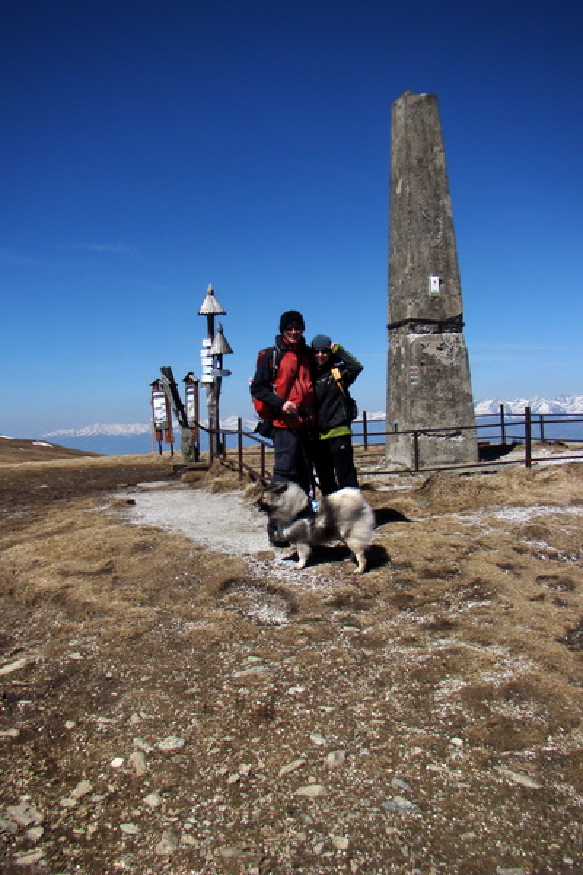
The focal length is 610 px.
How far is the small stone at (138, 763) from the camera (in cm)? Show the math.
Edges: (135, 750), (140, 776)
True span ≈ 12.2 cm
Span in pixels = √((140 - 135)² + (776 - 750)²) = 26 px
Depth = focal length · true span / span in pixels = 610 · 12.2 / 26 = 286.2 cm
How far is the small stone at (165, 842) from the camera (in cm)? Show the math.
Edges: (166, 831), (166, 856)
True span ≈ 9.6 cm
Span in pixels = 856 - 831 = 25 px
Depth = focal length · true span / span in pixels = 610 · 9.6 / 25 = 234.2 cm
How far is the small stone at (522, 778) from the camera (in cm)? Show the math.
Edges: (498, 769), (541, 789)
True span ≈ 20.2 cm
Span in pixels = √((541 - 498)² + (789 - 769)²) = 47 px
Depth = focal length · true span / span in pixels = 610 · 20.2 / 47 = 262.2 cm
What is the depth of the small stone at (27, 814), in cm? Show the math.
Edges: (6, 815), (42, 815)
True span ≈ 14.9 cm
Span in pixels = 42 - 6 = 36 px
Depth = focal length · true span / span in pixels = 610 · 14.9 / 36 = 252.5 cm
